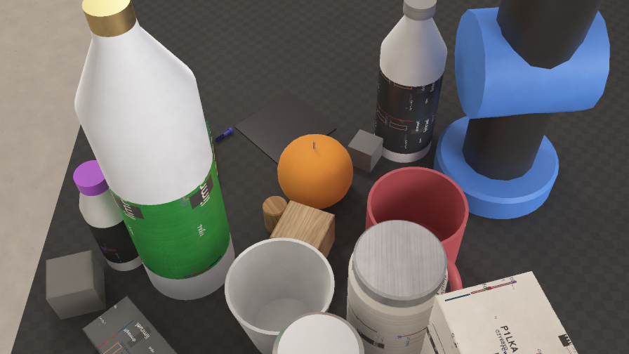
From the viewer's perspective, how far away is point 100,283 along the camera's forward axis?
23.88 inches

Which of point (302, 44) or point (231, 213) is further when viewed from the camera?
point (302, 44)

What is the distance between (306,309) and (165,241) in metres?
0.153

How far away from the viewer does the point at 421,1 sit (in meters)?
0.583

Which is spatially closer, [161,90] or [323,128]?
[161,90]

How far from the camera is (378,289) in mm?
449

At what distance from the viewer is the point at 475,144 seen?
0.639 meters

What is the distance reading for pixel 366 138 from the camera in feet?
2.302

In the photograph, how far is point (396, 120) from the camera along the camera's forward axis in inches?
26.28

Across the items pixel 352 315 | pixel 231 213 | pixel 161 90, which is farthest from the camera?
pixel 231 213

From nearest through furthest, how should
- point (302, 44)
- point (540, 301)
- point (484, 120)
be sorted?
point (540, 301)
point (484, 120)
point (302, 44)

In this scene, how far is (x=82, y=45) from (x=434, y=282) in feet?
6.778

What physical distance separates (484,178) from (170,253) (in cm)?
32.5

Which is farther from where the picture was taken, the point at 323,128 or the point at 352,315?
the point at 323,128

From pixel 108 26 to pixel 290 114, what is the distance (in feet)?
1.257

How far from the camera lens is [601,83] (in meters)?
0.541

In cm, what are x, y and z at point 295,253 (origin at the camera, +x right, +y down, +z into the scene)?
(-1.7, 6.8, 56.4)

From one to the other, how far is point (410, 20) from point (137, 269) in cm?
36.1

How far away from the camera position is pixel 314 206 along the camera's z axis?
646mm

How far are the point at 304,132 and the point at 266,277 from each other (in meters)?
0.221

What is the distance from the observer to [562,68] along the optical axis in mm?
532

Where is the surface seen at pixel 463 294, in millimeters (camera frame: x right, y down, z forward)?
(95, 75, 403)

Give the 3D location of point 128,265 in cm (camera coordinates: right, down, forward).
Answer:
(-18.4, 8.7, 62.9)
